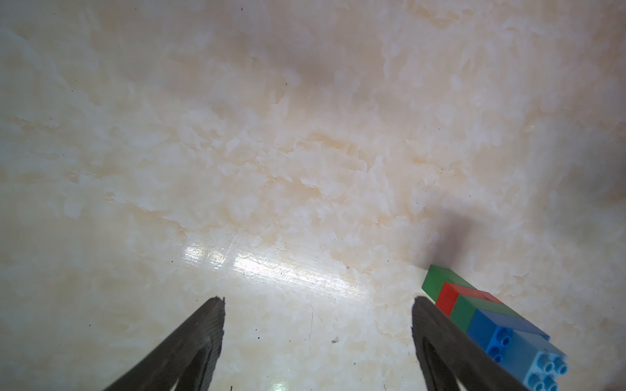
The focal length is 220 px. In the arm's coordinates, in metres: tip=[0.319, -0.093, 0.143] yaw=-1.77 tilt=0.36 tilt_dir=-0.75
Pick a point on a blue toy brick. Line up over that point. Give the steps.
Blue toy brick: pixel (531, 360)
Spot straight below the gripper: (289, 220)
Gap right in the image ≈ 0.166 m
Gap up in the image ≈ -0.077 m
Image right, in the arm's axes = (cos(yaw), sin(yaw)) = (cos(-1.77), sin(-1.77)) = (-0.198, -0.980)
Image up, in the arm's axes = (-sin(yaw), cos(yaw)) = (0.980, -0.198)
Move = gap right * image right + gap up * image up = 0.166 * (-0.198, -0.980) + (-0.077) * (0.980, -0.198) = (-0.108, -0.147) m
New position = tip + move = (0.319, -0.093) + (-0.108, -0.147) = (0.211, -0.240) m
Length of the move = sqrt((-0.108)^2 + (-0.147)^2) = 0.182 m
Lined up to begin with (within 0.02 m)? 0.182 >= 0.02, so no
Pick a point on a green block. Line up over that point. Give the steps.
Green block: pixel (440, 274)
Spot straight below the gripper: (289, 220)
Gap right in the image ≈ 0.173 m
Gap up in the image ≈ -0.067 m
Image right, in the arm's axes = (cos(yaw), sin(yaw)) = (cos(-1.77), sin(-1.77)) = (-0.198, -0.980)
Image up, in the arm's axes = (-sin(yaw), cos(yaw)) = (0.980, -0.198)
Move = gap right * image right + gap up * image up = 0.173 * (-0.198, -0.980) + (-0.067) * (0.980, -0.198) = (-0.100, -0.156) m
New position = tip + move = (0.319, -0.093) + (-0.100, -0.156) = (0.219, -0.249) m
Length of the move = sqrt((-0.100)^2 + (-0.156)^2) = 0.185 m
Lined up to begin with (within 0.02 m)? 0.185 >= 0.02, so no
